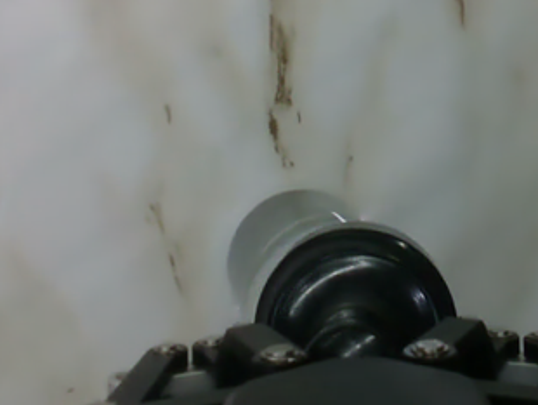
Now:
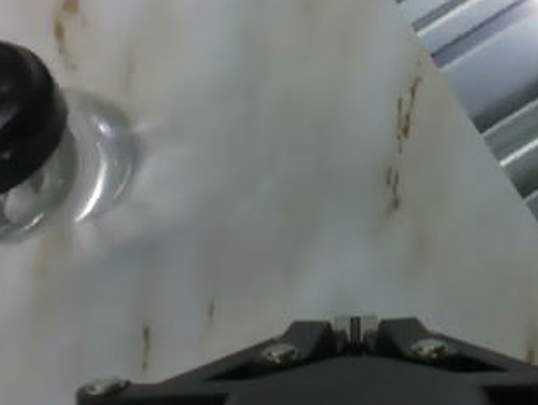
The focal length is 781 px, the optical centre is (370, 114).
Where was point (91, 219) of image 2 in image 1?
hidden
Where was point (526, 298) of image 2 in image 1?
out of view
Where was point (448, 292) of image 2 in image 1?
out of view
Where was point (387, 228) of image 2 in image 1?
out of view
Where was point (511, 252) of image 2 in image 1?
out of view
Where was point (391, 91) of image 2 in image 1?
out of view
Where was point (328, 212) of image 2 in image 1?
out of view
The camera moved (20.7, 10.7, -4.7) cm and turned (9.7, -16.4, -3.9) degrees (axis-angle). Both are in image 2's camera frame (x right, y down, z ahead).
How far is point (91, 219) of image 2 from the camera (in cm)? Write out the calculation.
Match in image 1: hidden, so can't triangulate
Depth ≈ 38.7 cm
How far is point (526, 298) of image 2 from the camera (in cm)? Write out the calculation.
Match in image 1: out of view, so can't triangulate
Depth ≈ 39.2 cm
